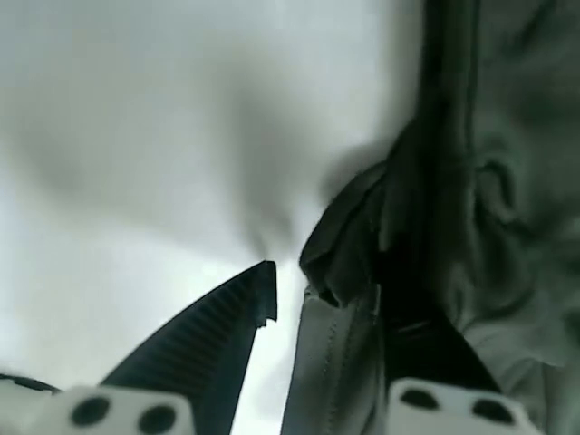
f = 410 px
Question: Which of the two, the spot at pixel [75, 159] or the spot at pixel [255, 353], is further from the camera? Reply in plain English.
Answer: That's the spot at pixel [255, 353].

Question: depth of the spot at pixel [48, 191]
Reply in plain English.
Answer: 11.7 cm from the camera.

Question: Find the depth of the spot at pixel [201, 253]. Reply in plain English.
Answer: Roughly 12.4 cm.

